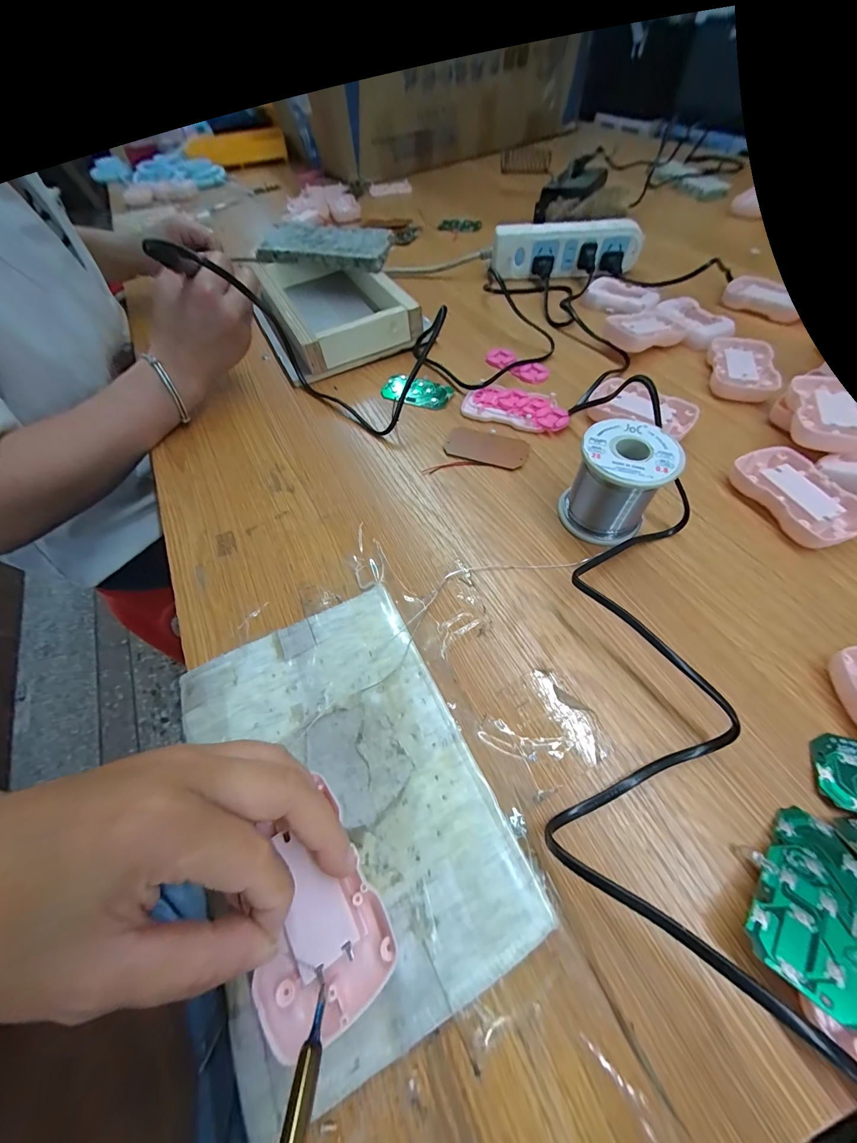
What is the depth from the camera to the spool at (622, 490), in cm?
26.5
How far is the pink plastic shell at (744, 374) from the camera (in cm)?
37.1
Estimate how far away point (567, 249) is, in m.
0.478
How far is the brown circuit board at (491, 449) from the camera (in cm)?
33.9
